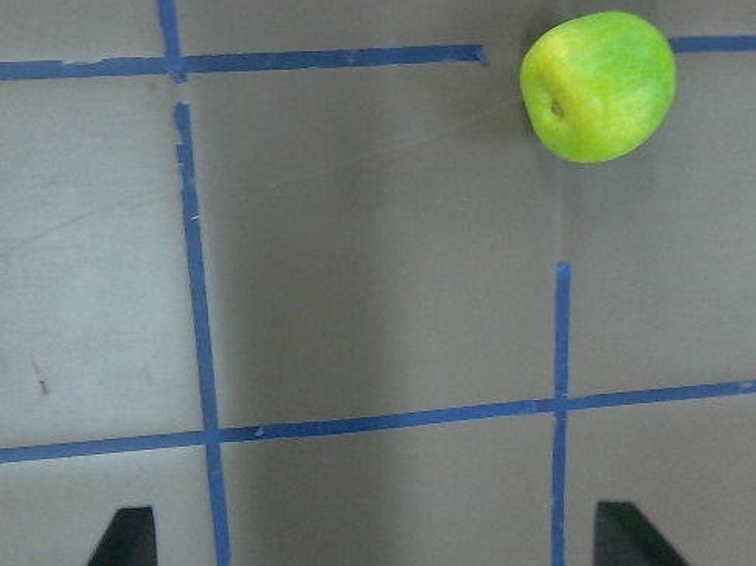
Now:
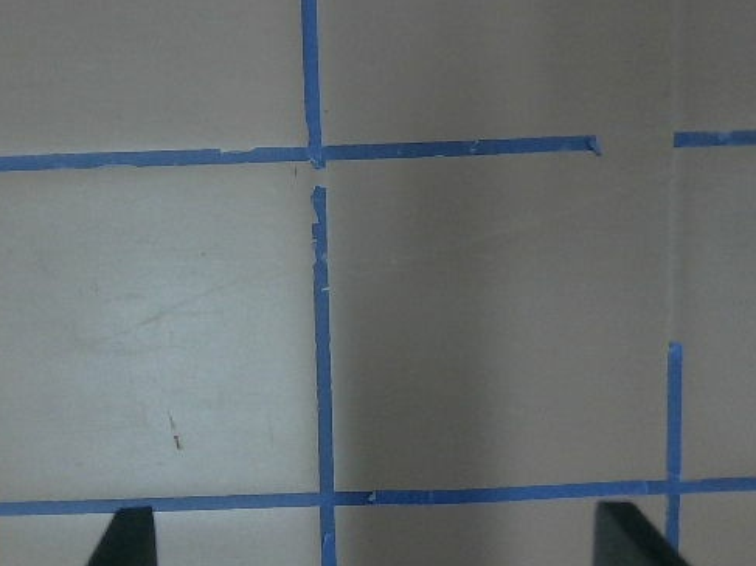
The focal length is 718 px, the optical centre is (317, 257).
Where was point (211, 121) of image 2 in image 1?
[52, 29]
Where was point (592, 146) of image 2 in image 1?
[478, 56]
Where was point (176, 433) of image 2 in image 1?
[41, 378]
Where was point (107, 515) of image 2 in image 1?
out of view
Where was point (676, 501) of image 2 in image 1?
[563, 418]
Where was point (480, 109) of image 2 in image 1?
[358, 12]
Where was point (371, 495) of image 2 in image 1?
[259, 430]
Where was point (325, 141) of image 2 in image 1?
[184, 51]
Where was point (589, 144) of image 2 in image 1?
[474, 54]
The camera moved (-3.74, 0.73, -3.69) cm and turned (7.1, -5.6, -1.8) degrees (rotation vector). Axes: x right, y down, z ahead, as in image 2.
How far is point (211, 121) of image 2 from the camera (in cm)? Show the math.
In image 1: (52, 29)
Lens distortion: small
Without the rotation = (52, 29) rotated by (-7.1, 5.6, 1.8) degrees = (141, 122)
Shift in x = 141 - 211 = -70 px
Pixels from centre = 141 - 317 = -176 px
Depth = (focal length * move right - pixels from centre * move ahead) / shift = (718 * (-3.74) - (-176) * (-3.69)) / (-70) = (-2685.32 - 649.44) / (-70) = -3334.76 / (-70) = 47.6 cm
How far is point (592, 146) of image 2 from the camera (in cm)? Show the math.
In image 1: (478, 56)
Lens distortion: small
Without the rotation = (478, 56) rotated by (-7.1, 5.6, 1.8) degrees = (553, 151)
Shift in x = 553 - 592 = -39 px
Pixels from centre = 553 - 317 = 236 px
Depth = (focal length * move right - pixels from centre * move ahead) / shift = (718 * (-3.74) - 236 * (-3.69)) / (-39) = (-2685.32 - (-870.84)) / (-39) = -1814.48 / (-39) = 46.5 cm
